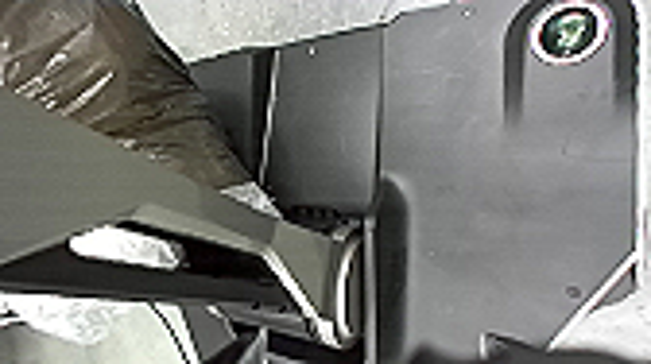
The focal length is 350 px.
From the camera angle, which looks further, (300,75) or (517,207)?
(300,75)

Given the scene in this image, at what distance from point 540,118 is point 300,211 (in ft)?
0.961

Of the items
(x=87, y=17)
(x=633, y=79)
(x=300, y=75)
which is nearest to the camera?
(x=87, y=17)

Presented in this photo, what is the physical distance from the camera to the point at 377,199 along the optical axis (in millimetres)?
382

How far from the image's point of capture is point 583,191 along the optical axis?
0.308 metres

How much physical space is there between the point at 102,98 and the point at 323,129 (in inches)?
10.27

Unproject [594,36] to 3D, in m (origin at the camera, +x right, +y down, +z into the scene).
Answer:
(0.231, -0.125, 0.299)

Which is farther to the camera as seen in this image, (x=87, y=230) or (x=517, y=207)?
(x=517, y=207)

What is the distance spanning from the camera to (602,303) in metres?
0.310

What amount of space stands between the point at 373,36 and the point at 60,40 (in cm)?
33.8

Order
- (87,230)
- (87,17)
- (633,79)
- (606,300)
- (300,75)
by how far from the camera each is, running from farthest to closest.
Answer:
(300,75) → (606,300) → (633,79) → (87,17) → (87,230)

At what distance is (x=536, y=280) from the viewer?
1.058 feet

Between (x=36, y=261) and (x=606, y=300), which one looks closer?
(x=36, y=261)

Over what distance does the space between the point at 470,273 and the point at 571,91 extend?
19.1 centimetres

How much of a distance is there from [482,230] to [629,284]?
0.426 feet

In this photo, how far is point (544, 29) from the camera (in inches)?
12.42

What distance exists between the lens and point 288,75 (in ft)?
1.694

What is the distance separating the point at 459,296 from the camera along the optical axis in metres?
0.350

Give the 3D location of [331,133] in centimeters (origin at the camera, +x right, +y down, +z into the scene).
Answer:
(0.9, -6.5, 47.0)

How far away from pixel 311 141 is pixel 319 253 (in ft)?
0.656

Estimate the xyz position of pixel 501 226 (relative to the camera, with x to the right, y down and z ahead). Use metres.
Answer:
(0.170, 0.043, 0.336)

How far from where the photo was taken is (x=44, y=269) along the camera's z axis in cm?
15.6

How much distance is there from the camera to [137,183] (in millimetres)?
174
